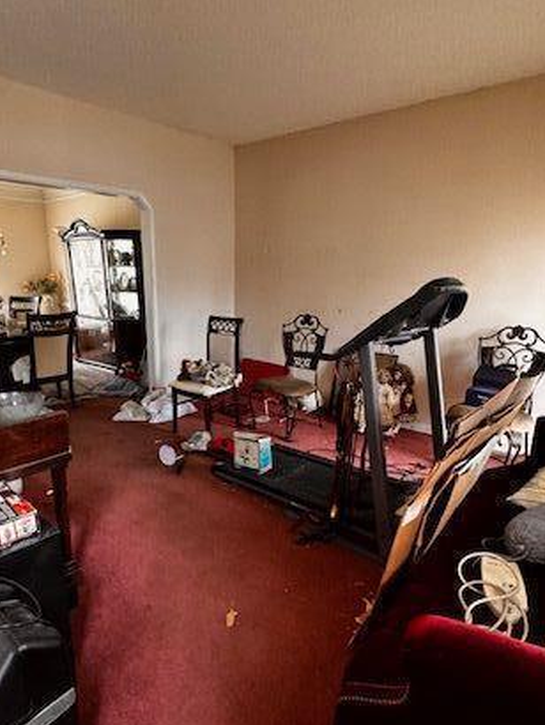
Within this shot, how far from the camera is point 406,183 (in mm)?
4075

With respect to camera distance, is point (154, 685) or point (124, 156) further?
point (124, 156)

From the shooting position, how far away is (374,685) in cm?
99

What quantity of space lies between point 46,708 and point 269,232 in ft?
15.3

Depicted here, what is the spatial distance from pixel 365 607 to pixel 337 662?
322 millimetres

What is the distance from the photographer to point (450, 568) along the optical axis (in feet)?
4.48

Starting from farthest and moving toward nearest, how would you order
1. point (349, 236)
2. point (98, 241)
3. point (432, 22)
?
point (98, 241), point (349, 236), point (432, 22)

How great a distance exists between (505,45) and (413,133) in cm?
103

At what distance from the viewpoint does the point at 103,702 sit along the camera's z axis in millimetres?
1364

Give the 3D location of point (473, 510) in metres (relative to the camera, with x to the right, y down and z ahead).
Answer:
(0.78, 0.59, 1.73)

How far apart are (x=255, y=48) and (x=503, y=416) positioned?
8.85 ft

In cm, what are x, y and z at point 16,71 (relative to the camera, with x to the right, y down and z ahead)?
(-182, -204, 311)

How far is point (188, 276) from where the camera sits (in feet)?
15.7

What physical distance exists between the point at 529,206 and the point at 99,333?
5817 millimetres

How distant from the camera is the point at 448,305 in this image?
6.01ft

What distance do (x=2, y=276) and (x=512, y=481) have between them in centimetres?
749

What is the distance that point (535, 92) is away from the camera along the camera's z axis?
3.47 meters

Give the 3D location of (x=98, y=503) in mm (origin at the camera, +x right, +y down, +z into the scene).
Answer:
(-1130, 917, 2664)

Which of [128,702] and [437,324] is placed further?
[437,324]

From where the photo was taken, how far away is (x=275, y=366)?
14.7 feet

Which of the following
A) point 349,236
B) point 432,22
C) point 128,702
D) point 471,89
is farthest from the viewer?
point 349,236

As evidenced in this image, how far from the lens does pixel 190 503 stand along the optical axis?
273cm

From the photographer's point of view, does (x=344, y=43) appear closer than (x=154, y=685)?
No
